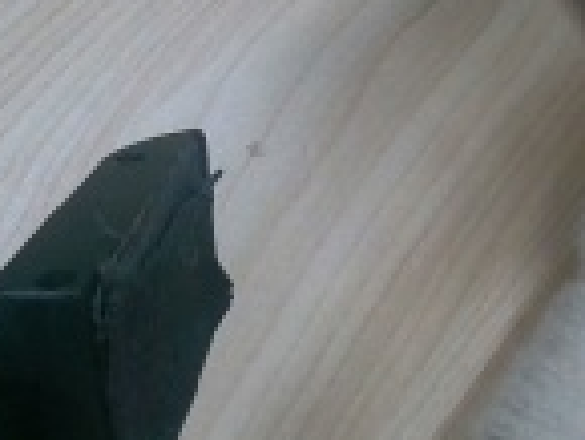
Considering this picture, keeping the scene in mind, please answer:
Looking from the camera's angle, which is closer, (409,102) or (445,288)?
(445,288)

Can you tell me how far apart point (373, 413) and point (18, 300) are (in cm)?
12.1

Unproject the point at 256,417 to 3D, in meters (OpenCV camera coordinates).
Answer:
(-0.007, 0.040, 0.182)

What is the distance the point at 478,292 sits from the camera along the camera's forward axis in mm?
198

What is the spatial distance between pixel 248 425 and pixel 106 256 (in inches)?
4.31

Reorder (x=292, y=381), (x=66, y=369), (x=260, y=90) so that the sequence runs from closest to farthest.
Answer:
(x=66, y=369), (x=292, y=381), (x=260, y=90)

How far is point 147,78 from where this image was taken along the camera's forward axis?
21.9 centimetres

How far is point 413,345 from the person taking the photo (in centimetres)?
19.1

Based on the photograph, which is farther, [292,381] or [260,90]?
[260,90]

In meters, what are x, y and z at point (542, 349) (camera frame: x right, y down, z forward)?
(0.052, 0.027, 0.175)

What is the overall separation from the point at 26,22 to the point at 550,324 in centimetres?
14.5

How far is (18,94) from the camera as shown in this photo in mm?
214

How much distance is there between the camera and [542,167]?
0.706 ft

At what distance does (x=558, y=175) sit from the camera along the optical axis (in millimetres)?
214

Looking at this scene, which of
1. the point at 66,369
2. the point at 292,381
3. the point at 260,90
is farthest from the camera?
the point at 260,90

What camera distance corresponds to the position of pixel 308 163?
21.1 centimetres

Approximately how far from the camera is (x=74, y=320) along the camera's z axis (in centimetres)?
7.4

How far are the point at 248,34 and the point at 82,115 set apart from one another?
4.6cm

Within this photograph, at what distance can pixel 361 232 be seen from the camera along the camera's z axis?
0.20 meters

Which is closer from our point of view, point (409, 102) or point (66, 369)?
point (66, 369)

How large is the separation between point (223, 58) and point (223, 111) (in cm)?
1.6

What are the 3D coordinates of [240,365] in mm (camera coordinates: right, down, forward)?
(-10, 30, 187)

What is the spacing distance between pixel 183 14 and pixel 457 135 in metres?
0.08
